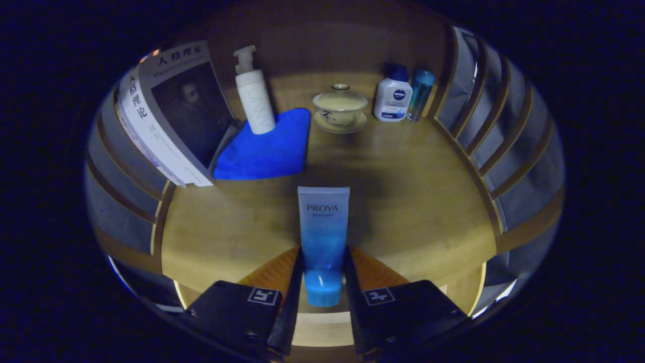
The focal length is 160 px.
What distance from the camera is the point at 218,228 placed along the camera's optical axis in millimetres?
157

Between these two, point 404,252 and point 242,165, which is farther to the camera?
point 242,165

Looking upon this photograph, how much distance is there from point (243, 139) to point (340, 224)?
0.676 feet

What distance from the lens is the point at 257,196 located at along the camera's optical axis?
18.3cm

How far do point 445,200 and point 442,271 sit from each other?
0.107 m

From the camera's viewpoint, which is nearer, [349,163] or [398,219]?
[398,219]

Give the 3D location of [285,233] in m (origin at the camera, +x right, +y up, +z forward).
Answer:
(-0.043, -0.059, 0.158)

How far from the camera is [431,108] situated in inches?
10.18

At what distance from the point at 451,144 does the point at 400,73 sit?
0.568 feet

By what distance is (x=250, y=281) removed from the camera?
7.2 centimetres

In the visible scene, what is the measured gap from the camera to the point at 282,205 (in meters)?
0.177

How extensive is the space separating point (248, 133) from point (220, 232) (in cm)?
17.7

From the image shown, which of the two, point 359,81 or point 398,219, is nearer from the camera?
point 398,219

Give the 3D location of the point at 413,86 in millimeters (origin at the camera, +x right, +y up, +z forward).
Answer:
(158, 203, 211)

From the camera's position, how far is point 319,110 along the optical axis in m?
0.210

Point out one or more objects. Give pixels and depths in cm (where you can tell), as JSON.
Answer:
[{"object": "blue tube", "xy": [323, 237], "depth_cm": 11.8}, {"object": "slatted side wall", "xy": [116, 171]}, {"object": "clear blue bottle", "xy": [419, 95]}, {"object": "white pump bottle", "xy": [254, 96], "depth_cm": 18.1}, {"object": "book", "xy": [169, 116]}, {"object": "countertop", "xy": [413, 201], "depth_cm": 17.5}]

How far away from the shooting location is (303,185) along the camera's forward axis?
19.2 cm

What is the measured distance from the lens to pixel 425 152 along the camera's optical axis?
0.225 metres
